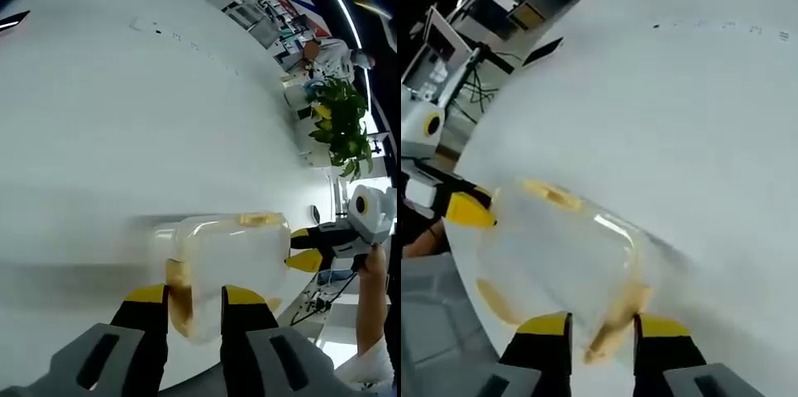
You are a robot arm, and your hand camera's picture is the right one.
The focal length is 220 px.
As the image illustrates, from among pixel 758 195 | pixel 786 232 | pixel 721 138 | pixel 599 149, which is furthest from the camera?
pixel 599 149

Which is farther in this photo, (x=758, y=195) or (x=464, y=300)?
(x=464, y=300)

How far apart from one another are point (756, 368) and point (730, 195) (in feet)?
0.478

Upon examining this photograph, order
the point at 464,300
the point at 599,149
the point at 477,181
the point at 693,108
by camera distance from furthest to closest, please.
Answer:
the point at 477,181
the point at 464,300
the point at 599,149
the point at 693,108

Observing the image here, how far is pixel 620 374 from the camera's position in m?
0.155

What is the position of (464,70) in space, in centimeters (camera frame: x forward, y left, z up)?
(48.8, 39.5, 39.4)

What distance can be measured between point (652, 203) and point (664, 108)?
0.112 m

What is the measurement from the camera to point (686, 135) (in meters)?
0.200

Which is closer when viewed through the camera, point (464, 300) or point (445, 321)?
point (445, 321)

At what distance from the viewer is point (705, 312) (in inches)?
5.53

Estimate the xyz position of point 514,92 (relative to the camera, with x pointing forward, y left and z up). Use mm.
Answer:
(499, 219, 278)

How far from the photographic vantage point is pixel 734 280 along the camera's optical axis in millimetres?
137

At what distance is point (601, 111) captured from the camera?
27.8cm

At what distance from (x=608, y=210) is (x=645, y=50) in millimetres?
255

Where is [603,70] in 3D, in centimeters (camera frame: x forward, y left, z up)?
(31.3, -0.7, 20.7)

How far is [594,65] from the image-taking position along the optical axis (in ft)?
1.097

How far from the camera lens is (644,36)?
294 mm

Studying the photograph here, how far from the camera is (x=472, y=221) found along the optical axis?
0.178 m

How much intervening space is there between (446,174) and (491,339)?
25.6cm

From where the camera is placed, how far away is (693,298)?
0.493 feet

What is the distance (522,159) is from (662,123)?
23.1cm

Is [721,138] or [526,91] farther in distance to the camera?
[526,91]

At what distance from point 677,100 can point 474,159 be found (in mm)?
494
